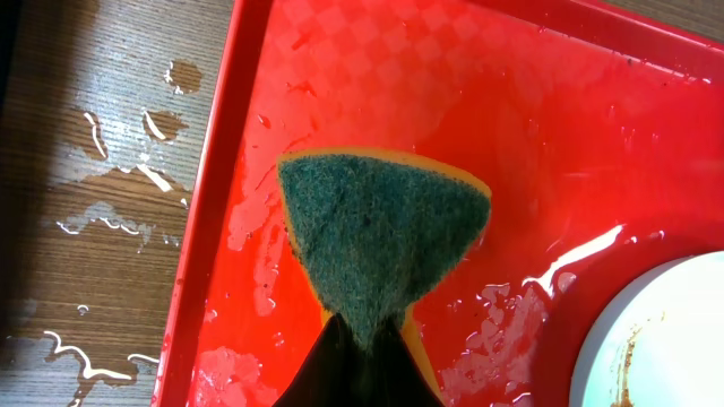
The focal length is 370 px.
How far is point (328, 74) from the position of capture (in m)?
0.188

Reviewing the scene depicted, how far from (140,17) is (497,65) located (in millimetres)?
183

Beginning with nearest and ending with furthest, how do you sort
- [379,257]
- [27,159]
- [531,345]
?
[379,257] → [27,159] → [531,345]

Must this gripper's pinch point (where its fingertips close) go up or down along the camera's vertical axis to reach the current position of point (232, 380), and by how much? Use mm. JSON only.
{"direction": "down", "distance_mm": 58}

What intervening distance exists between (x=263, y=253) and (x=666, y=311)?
24.8cm

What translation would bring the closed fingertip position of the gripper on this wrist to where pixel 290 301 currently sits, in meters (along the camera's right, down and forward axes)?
(-0.037, 0.017, 0.097)

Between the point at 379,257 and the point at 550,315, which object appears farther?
the point at 550,315

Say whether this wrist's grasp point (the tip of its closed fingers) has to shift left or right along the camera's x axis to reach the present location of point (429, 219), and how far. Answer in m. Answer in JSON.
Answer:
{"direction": "right", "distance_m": 0.017}

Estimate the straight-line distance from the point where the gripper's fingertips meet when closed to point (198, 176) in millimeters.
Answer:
116

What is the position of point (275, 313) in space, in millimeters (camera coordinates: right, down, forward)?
(-46, 57, 191)

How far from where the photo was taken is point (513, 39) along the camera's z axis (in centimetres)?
20.2

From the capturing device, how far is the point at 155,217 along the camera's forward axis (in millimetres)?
182

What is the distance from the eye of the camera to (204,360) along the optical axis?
0.613 feet

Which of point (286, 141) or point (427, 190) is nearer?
point (427, 190)

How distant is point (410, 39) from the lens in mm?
193

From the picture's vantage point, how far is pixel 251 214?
0.610 ft

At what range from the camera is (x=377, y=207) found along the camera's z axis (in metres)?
0.088

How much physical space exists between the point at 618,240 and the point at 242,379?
232mm

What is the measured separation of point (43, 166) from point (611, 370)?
328mm

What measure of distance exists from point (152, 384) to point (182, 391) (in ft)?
0.057

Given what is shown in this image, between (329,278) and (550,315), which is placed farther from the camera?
(550,315)

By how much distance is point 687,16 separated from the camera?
0.727 feet

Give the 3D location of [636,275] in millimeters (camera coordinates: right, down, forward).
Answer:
(170, 44, 226)

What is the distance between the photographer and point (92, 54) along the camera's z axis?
0.172m

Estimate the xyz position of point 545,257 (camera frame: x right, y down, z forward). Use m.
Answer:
(0.108, 0.031, 0.215)

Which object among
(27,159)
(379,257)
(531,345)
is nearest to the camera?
(379,257)
